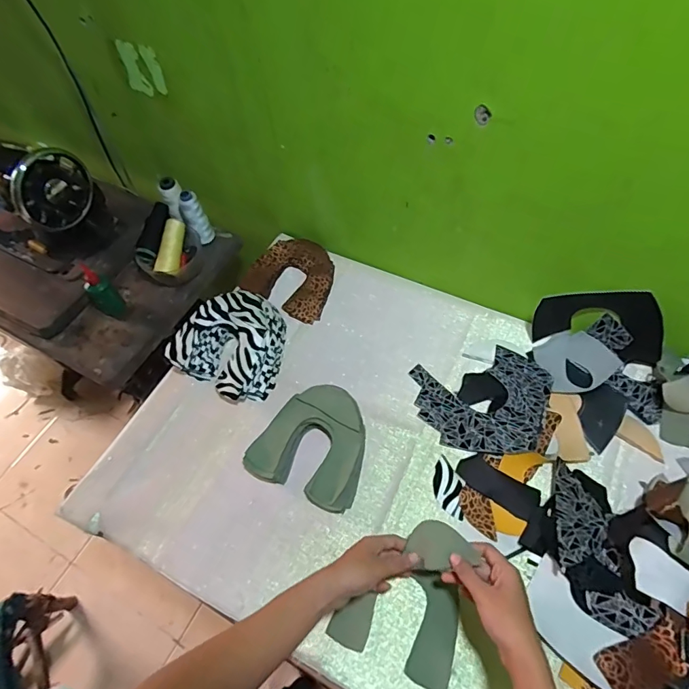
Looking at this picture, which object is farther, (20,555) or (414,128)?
(20,555)

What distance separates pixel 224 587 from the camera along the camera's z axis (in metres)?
0.608

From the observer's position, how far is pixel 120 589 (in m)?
1.283

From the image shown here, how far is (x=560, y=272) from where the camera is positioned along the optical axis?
66.2cm

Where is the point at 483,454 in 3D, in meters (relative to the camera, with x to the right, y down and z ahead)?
(0.201, 0.159, 0.661)

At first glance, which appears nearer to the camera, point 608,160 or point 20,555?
point 608,160

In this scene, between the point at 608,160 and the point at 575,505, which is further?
the point at 575,505

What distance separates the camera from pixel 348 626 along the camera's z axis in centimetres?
56.7

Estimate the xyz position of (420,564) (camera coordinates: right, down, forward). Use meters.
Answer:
(0.091, 0.262, 0.545)

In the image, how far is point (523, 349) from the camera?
0.755 metres

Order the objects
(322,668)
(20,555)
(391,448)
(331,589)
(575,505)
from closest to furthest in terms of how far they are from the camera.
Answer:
(331,589) → (322,668) → (575,505) → (391,448) → (20,555)

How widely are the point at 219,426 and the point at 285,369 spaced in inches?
5.50

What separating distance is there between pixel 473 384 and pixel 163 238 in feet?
2.027

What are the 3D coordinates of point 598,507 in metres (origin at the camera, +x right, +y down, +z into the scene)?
(0.339, 0.217, 0.610)

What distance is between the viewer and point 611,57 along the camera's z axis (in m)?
0.461

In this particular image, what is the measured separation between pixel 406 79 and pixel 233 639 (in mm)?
630

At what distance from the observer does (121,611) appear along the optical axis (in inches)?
49.99

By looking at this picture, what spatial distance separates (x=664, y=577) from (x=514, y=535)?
16.4cm

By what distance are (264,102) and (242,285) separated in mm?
301

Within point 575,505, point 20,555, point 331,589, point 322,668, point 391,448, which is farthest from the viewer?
point 20,555

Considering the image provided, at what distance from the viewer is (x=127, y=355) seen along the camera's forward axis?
81.8cm

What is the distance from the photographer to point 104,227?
0.909m

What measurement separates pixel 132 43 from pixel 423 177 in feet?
1.679
